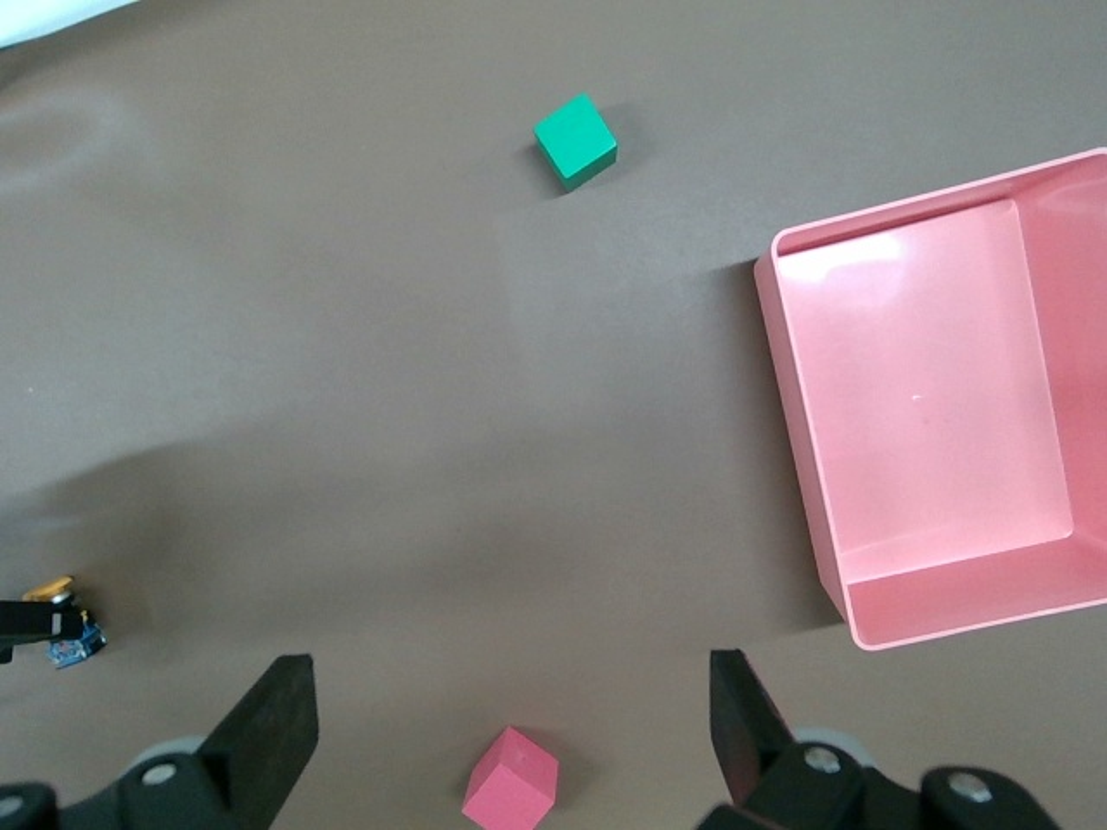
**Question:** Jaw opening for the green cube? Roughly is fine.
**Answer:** 5 cm.

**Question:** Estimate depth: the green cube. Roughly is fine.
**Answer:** 52 cm.

